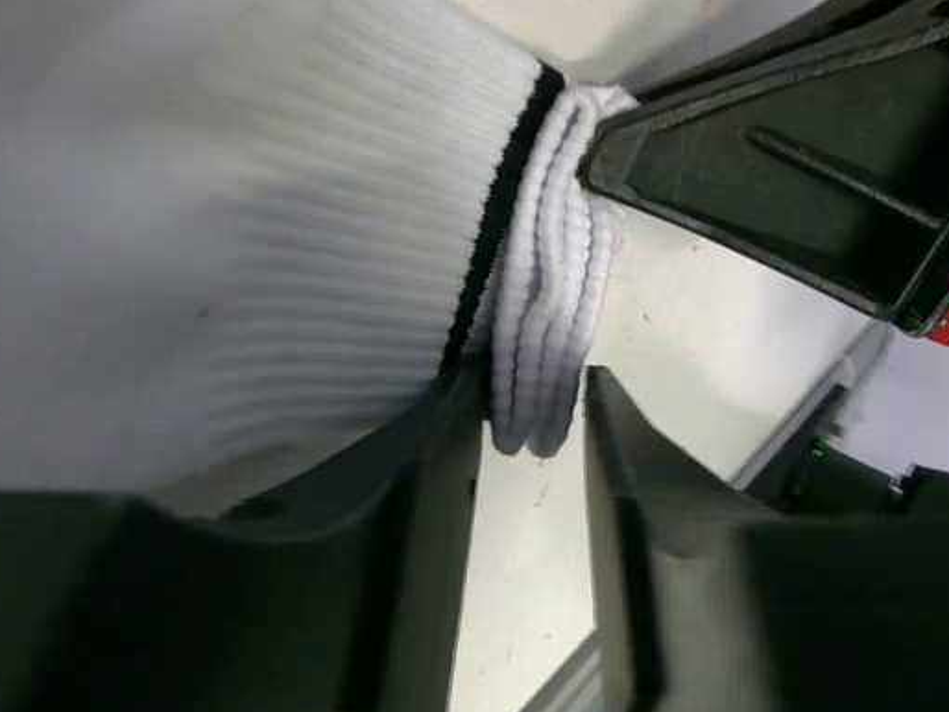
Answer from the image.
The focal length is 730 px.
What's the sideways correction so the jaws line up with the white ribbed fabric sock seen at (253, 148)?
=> Left: 0.036 meters.
